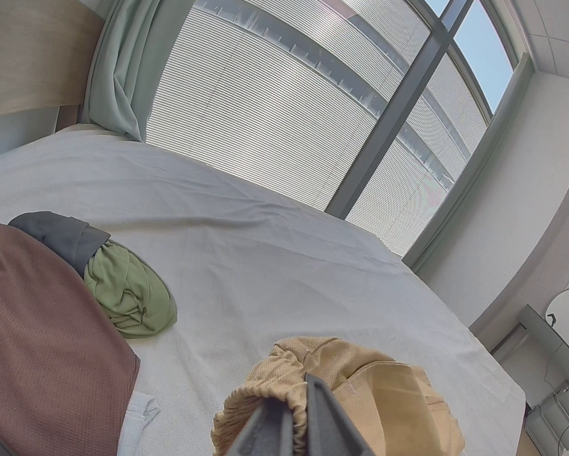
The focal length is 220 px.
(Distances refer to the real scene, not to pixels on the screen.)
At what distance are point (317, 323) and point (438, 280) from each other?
1901 millimetres

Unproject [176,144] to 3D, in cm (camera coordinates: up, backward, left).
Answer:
(43.4, -105.0, 54.3)

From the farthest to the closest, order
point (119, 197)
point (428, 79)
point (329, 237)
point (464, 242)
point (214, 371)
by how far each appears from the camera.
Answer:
point (464, 242) → point (428, 79) → point (329, 237) → point (119, 197) → point (214, 371)

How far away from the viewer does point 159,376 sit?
180 millimetres

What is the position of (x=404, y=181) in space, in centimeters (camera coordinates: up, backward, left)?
(37.7, -156.5, -91.1)

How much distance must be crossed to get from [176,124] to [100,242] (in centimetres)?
96.3

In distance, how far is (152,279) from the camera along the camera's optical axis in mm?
258

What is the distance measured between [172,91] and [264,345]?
1.16 meters

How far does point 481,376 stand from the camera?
0.46m

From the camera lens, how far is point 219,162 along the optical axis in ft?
3.88

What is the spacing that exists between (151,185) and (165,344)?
1.563ft

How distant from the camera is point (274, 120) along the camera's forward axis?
1180 mm

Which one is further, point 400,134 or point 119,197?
point 400,134

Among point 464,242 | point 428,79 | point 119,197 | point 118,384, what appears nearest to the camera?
point 118,384

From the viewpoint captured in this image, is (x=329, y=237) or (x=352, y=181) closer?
(x=329, y=237)

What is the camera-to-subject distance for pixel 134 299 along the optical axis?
220 mm

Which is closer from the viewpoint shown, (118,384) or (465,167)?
(118,384)

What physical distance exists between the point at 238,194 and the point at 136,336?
707mm

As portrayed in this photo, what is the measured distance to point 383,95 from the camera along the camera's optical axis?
1.31 m

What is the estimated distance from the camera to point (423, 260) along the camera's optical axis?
1825mm

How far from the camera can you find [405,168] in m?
1.51

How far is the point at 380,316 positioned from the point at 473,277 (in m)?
1.66

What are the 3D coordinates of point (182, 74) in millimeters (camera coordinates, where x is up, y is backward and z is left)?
(734, -900, 479)
